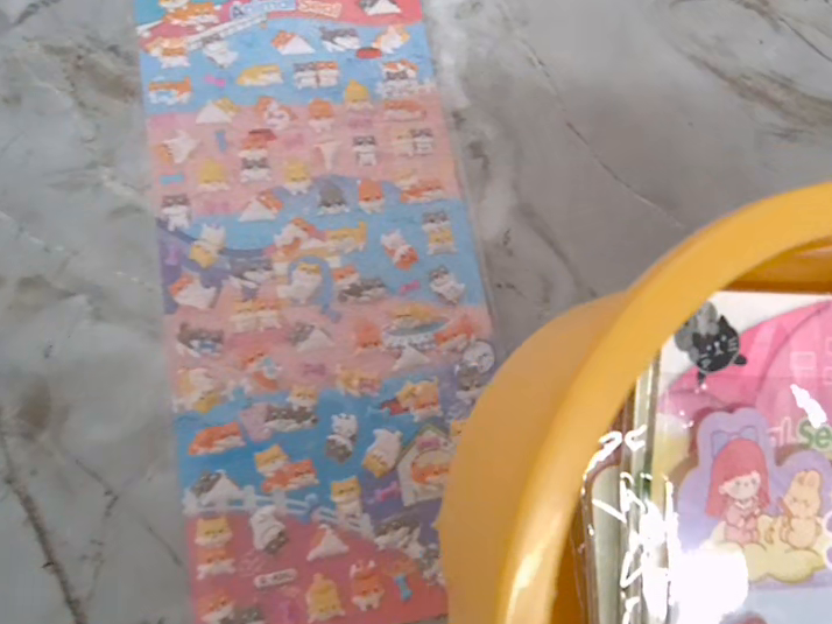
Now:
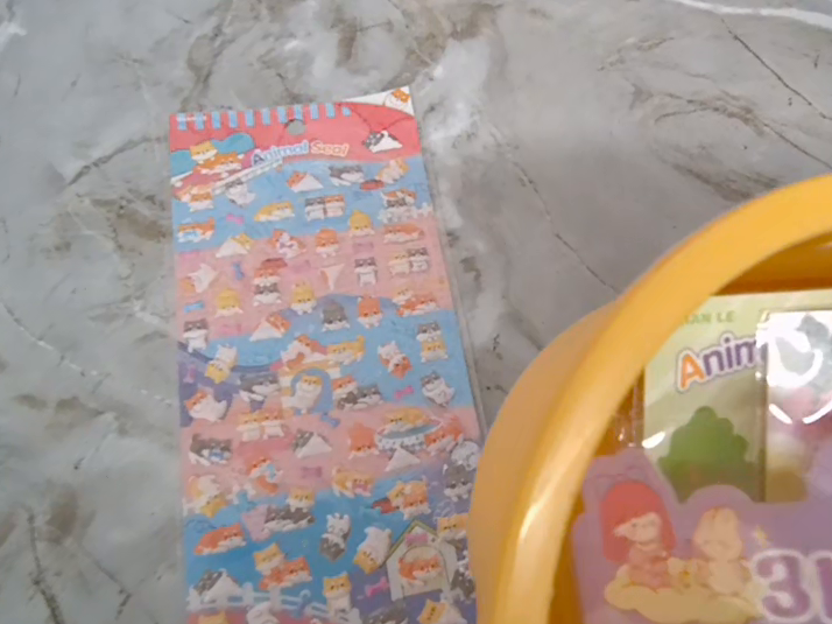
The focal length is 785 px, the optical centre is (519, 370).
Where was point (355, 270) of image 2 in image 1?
[354, 148]
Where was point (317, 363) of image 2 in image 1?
[315, 249]
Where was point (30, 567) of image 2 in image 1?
[0, 464]
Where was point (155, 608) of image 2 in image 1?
[147, 510]
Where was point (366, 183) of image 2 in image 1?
[362, 50]
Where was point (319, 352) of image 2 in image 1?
[317, 238]
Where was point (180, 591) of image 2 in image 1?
[174, 494]
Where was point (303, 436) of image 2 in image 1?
[303, 330]
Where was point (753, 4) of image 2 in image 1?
out of view
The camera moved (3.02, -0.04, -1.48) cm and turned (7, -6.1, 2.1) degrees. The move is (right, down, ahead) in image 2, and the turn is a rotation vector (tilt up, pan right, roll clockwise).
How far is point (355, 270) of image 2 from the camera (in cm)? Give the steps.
In image 1: (354, 148)
Lens distortion: small, but non-square pixels can throw off triangulation
Depth ≈ 27.7 cm
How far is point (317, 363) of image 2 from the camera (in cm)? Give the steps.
In image 1: (315, 249)
Lens distortion: small
Without the rotation = (315, 249) rotated by (-7, 6.1, -2.1) degrees = (401, 353)
Disparity in x = 401 − 317 = 84 px
Pixels from centre = 401 − 519 = -118 px
Depth = (focal length × move right − pixels from centre × move ahead) / disparity = (785 × 3.02 − (-118) × (-1.48)) / 84 = (2370.7 − 174.64) / 84 = 2196.06 / 84 = 26.1 cm
